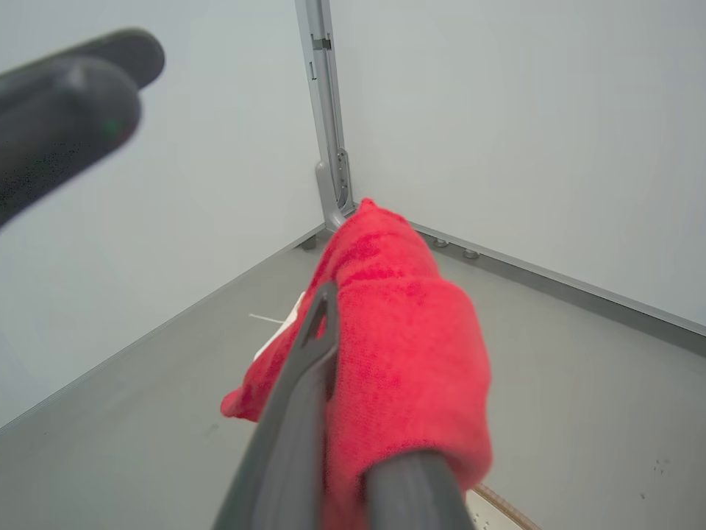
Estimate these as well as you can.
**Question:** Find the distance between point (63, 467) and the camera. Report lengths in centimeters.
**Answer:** 60.3cm

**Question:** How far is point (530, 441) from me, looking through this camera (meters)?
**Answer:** 0.577m

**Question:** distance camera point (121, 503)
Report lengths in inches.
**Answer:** 21.8in

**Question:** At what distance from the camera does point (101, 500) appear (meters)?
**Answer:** 0.559m

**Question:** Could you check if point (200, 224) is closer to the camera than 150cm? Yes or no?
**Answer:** yes

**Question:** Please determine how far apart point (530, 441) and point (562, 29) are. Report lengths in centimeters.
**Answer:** 63.0cm

